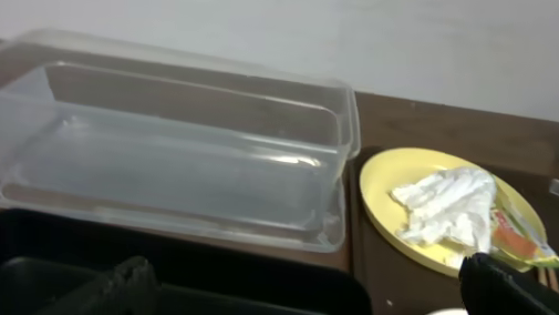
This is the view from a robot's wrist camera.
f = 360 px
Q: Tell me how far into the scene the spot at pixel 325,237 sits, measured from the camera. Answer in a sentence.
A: That's 32.0 centimetres.
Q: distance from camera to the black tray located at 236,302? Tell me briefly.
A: Approximately 26.2 centimetres.
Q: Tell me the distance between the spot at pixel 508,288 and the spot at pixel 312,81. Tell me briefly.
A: Approximately 31.6 centimetres.
